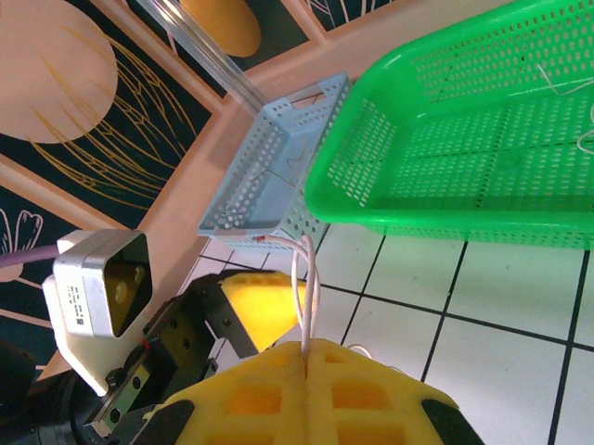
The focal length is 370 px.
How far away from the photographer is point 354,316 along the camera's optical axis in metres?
0.414

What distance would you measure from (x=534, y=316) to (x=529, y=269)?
4.3 centimetres

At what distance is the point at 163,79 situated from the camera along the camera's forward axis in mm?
740

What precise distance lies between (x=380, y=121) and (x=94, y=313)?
0.431 metres

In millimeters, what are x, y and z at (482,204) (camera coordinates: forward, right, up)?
(379, 193, 23)

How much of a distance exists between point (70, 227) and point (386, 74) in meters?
0.584

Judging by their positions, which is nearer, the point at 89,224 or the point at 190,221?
the point at 89,224

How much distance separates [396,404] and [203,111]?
819 millimetres

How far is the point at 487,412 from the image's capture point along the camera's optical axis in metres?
0.284

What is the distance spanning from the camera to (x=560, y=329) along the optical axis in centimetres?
28.3

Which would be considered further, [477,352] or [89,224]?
[89,224]

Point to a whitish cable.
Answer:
[302, 278]

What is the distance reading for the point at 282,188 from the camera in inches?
25.71

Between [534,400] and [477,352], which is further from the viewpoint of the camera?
[477,352]

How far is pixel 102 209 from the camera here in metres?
0.681

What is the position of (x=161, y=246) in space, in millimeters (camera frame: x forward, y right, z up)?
(754, -278, -41)

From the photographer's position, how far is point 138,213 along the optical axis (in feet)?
2.379

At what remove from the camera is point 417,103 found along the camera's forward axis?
50.1 centimetres
